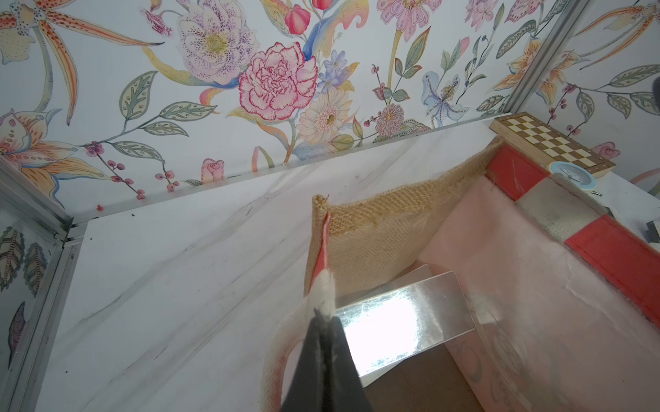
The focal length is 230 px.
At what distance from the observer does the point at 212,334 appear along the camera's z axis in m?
0.304

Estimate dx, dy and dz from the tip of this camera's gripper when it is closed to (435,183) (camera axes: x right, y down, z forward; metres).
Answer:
(0.075, -0.062, 0.066)

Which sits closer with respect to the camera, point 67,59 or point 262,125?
point 67,59

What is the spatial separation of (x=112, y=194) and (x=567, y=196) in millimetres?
627

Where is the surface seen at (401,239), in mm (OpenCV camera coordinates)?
(68, 33, 211)

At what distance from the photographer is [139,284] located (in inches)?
13.39

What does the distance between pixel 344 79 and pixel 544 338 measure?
46.9 cm

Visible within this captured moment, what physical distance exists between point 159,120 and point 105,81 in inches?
2.98

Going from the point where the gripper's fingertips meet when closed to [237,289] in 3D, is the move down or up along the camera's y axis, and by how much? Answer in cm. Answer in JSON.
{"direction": "down", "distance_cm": 7.2}

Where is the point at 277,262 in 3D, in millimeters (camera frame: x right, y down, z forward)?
(-79, 93, 373)

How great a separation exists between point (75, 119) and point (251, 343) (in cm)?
40.0

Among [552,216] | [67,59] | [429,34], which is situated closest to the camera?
[552,216]

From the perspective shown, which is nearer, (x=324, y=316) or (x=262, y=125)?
(x=324, y=316)

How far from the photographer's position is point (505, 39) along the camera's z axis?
589mm

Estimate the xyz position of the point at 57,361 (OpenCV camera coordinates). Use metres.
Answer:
(-0.325, 0.182, 0.278)

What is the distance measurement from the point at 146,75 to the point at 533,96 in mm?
975

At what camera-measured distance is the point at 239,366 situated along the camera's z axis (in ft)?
0.933

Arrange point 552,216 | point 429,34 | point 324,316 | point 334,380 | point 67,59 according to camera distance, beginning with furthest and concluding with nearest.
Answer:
point 429,34, point 67,59, point 552,216, point 324,316, point 334,380

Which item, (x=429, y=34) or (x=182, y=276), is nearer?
(x=182, y=276)

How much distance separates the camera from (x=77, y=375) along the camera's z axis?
0.889ft

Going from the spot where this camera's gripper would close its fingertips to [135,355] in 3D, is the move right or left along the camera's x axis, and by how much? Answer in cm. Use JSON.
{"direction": "left", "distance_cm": 23.8}

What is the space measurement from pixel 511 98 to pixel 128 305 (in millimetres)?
1062

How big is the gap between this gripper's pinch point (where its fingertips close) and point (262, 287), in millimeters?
278

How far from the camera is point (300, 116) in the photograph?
0.486m

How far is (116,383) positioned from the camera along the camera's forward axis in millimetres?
268

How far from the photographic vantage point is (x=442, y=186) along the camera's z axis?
0.171 m

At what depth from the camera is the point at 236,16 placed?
344mm
